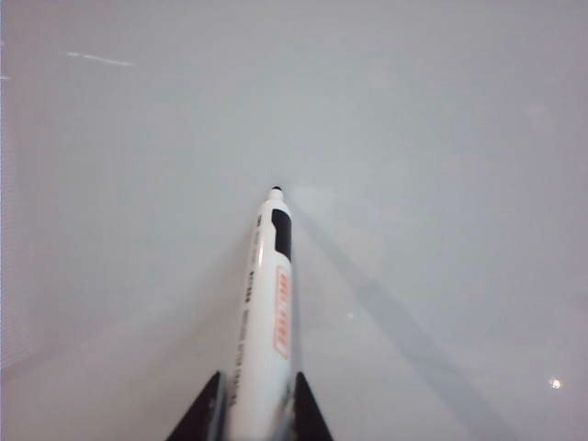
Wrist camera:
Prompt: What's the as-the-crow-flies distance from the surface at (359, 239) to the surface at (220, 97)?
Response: ~10.8 cm

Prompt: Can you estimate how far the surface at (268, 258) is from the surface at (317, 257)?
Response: ~4.8 cm

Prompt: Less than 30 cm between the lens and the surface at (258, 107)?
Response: yes

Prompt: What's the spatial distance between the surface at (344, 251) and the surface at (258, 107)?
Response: ~9.0 cm

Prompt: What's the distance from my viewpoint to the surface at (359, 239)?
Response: ~20.5 cm

